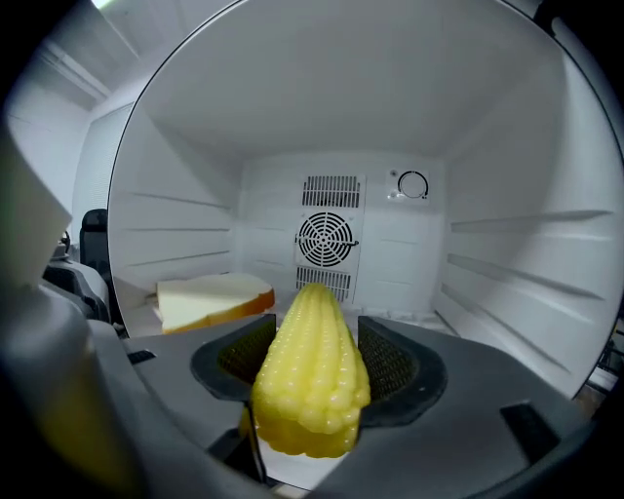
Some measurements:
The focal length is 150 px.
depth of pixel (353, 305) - 20.6 centimetres
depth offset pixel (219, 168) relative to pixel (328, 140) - 2.8 centimetres
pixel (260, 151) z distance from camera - 20.6 centimetres
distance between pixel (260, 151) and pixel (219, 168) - 7.2 centimetres
